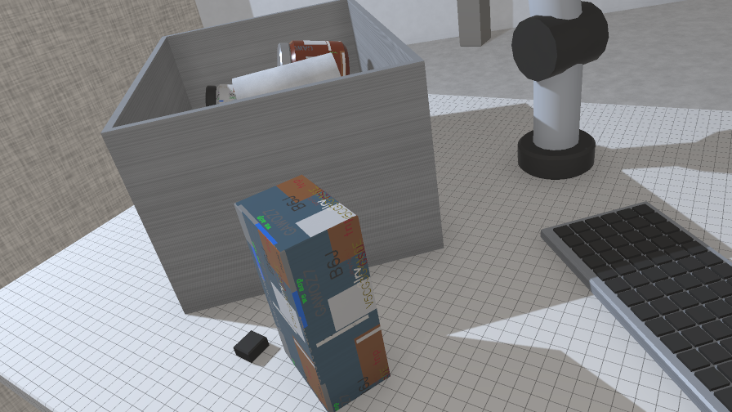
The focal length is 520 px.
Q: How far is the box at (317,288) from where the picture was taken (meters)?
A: 0.376 m.
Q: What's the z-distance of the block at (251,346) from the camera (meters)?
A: 0.500 m.
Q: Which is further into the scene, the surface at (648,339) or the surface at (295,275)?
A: The surface at (648,339).
